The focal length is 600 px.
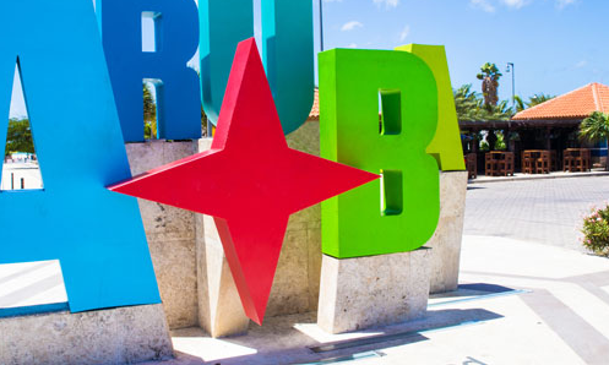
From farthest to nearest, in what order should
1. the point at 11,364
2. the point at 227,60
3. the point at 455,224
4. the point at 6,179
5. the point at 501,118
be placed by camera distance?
1. the point at 501,118
2. the point at 6,179
3. the point at 455,224
4. the point at 227,60
5. the point at 11,364

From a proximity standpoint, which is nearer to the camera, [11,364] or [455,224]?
[11,364]

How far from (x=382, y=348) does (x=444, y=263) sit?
3.35 meters

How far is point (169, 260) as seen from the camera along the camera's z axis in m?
8.23

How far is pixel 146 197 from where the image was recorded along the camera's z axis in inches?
251

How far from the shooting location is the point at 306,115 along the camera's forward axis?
8515 millimetres

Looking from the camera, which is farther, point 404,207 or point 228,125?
point 404,207

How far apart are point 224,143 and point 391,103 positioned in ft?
9.57

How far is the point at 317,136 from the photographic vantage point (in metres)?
8.77

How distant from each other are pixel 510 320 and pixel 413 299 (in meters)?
1.30

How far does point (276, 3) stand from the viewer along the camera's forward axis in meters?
8.20

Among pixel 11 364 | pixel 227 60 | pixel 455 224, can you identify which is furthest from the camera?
pixel 455 224

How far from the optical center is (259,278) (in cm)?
679

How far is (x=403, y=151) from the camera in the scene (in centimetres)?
832

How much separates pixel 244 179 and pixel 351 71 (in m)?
2.19

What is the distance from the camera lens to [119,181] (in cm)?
667

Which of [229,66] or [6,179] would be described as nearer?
[229,66]

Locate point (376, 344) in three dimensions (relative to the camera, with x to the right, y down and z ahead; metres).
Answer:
(0.87, 1.97, 7.43)

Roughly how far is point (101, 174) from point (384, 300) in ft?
13.3

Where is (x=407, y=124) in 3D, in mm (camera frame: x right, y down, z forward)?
(1387, -791, 8323)

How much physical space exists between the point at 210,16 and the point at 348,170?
110 inches

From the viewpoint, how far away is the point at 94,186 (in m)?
6.54

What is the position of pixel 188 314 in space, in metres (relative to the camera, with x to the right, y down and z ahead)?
(-1.63, 1.85, 8.38)
